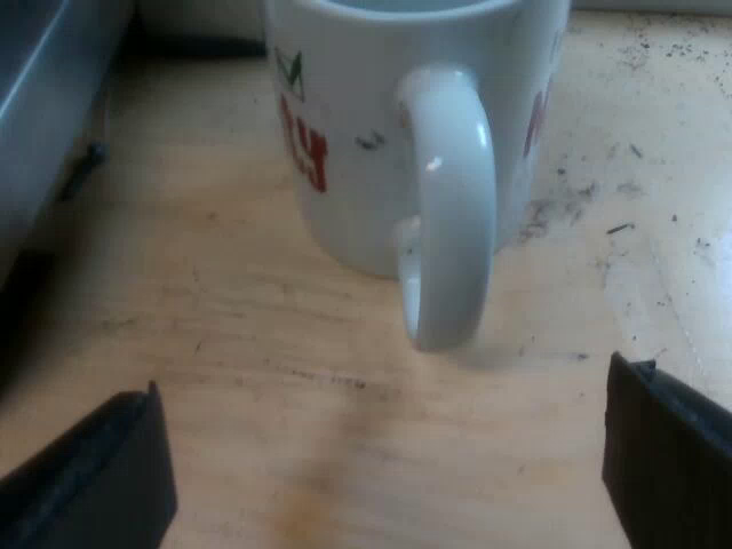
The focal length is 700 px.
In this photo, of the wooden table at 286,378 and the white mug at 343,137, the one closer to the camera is the white mug.
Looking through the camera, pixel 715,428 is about 8.7 centimeters away.
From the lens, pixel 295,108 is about 18.3 centimeters away.
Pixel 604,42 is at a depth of 29.1 centimeters.
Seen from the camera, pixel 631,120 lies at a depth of 26.5 centimeters.
